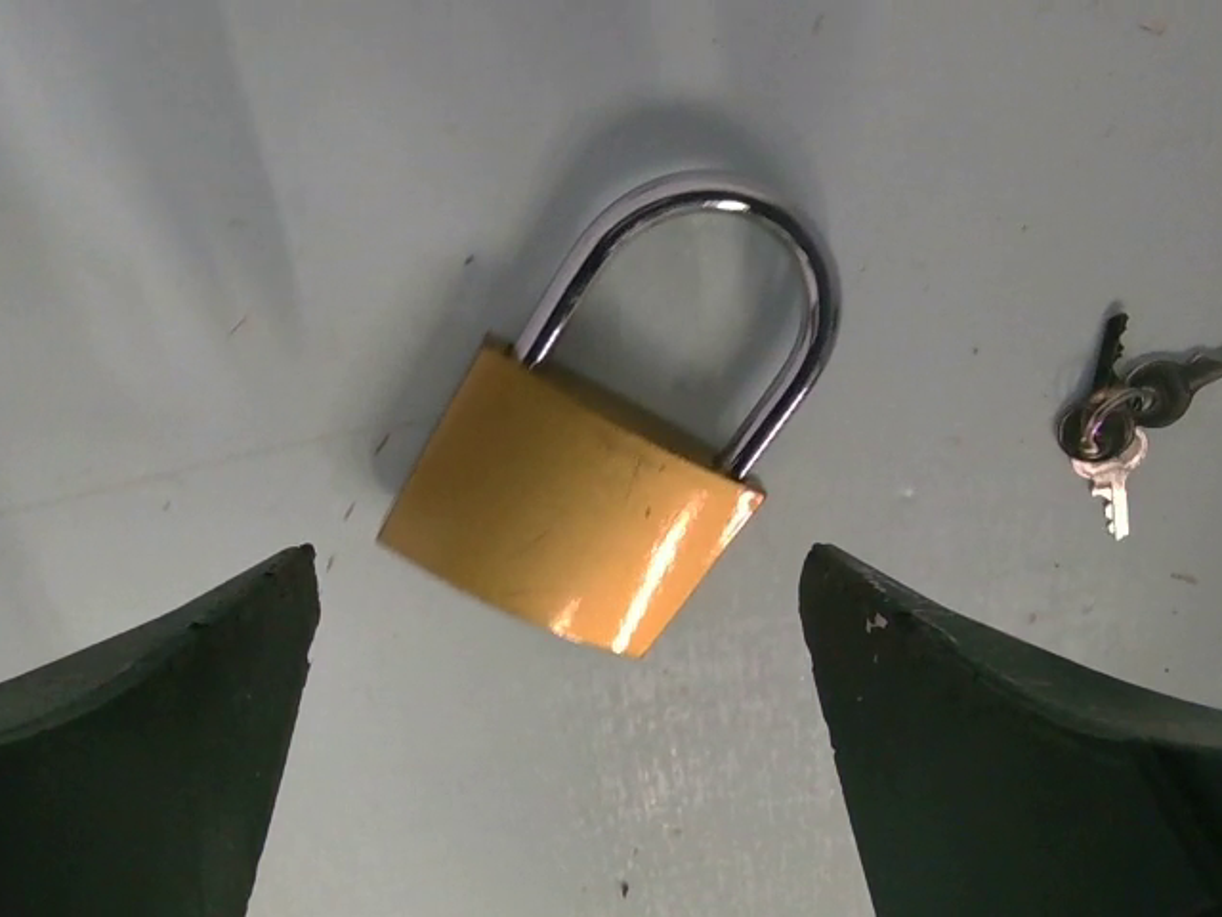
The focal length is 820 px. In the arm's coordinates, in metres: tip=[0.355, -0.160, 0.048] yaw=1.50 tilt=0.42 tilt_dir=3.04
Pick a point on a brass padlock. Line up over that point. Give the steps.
Brass padlock: at (573, 511)
Spot straight below the gripper: (556, 519)
Gap right in the image ~ 0.003 m
Gap up in the image ~ 0.002 m
Image right, in the arm's axes = (cos(yaw), sin(yaw)) = (cos(1.50), sin(1.50)) = (0.071, 0.997)
Image up, in the arm's axes = (-sin(yaw), cos(yaw)) = (-0.997, 0.071)
Move = gap right * image right + gap up * image up = 0.003 * (0.071, 0.997) + 0.002 * (-0.997, 0.071) = (-0.002, 0.003) m
Target = tip + move = (0.355, -0.160) + (-0.002, 0.003) = (0.353, -0.157) m
Length of the move = sqrt((-0.002)**2 + 0.003**2) = 0.004 m
Lined up to begin with (within 0.02 m)? 0.004 < 0.02, so yes
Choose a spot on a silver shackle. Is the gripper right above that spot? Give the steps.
Silver shackle: at (686, 191)
Spot straight below the gripper: (556, 519)
Gap right in the image ~ 0.025 m
Gap up in the image ~ 0.060 m
Image right, in the arm's axes = (cos(yaw), sin(yaw)) = (cos(1.50), sin(1.50)) = (0.071, 0.997)
Image up, in the arm's axes = (-sin(yaw), cos(yaw)) = (-0.997, 0.071)
Move = gap right * image right + gap up * image up = 0.025 * (0.071, 0.997) + 0.060 * (-0.997, 0.071) = (-0.058, 0.029) m
Target = tip + move = (0.355, -0.160) + (-0.058, 0.029) = (0.297, -0.131) m
Length of the move = sqrt((-0.058)**2 + 0.029**2) = 0.065 m
Lined up (within 0.02 m)? 0.065 >= 0.02, so no
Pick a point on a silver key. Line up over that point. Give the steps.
Silver key: at (1108, 472)
Spot straight below the gripper: (556, 519)
Gap right in the image ~ 0.123 m
Gap up in the image ~ -0.001 m
Image right, in the arm's axes = (cos(yaw), sin(yaw)) = (cos(1.50), sin(1.50)) = (0.071, 0.997)
Image up, in the arm's axes = (-sin(yaw), cos(yaw)) = (-0.997, 0.071)
Move = gap right * image right + gap up * image up = 0.123 * (0.071, 0.997) + (-0.001) * (-0.997, 0.071) = (0.010, 0.123) m
Target = tip + move = (0.355, -0.160) + (0.010, 0.123) = (0.365, -0.037) m
Length of the move = sqrt(0.010**2 + 0.123**2) = 0.123 m
Lined up to begin with (within 0.02 m)? 0.123 >= 0.02, so no
